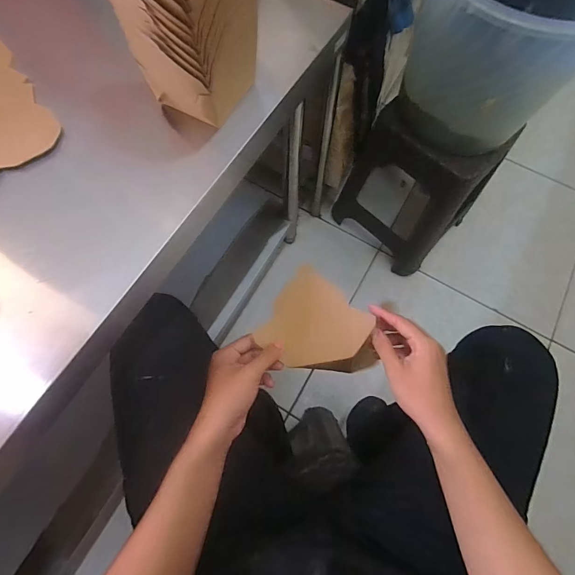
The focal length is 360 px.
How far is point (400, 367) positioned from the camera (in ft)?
1.417

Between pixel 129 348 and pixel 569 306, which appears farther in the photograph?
pixel 569 306

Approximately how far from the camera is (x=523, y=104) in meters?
0.637

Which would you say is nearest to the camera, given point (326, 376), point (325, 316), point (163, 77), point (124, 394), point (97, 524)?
point (163, 77)

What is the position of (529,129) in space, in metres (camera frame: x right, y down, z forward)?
(1.058, -0.696, 1.493)

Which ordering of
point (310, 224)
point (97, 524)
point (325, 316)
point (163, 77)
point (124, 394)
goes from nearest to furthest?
1. point (163, 77)
2. point (325, 316)
3. point (124, 394)
4. point (97, 524)
5. point (310, 224)

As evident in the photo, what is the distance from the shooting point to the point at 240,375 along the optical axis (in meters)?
0.431

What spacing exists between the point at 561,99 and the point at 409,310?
117.2 cm

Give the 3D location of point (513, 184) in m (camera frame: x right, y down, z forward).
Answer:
(0.812, -0.373, 1.245)

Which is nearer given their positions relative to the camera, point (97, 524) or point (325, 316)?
point (325, 316)

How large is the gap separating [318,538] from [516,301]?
1075 millimetres

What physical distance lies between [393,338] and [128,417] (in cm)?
38.1

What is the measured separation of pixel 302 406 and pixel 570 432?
83.8cm

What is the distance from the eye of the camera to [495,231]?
1322 millimetres

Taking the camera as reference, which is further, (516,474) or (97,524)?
(97,524)

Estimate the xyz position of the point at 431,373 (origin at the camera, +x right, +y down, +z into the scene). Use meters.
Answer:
(0.163, 0.095, 0.416)

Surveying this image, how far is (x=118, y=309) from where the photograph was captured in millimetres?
379

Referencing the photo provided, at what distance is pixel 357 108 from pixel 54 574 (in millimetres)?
1289

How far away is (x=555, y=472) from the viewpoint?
1.158 m

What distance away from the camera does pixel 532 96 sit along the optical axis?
617mm

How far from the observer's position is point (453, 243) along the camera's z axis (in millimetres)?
1218

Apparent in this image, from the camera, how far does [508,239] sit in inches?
51.23

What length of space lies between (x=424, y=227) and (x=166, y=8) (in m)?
0.875
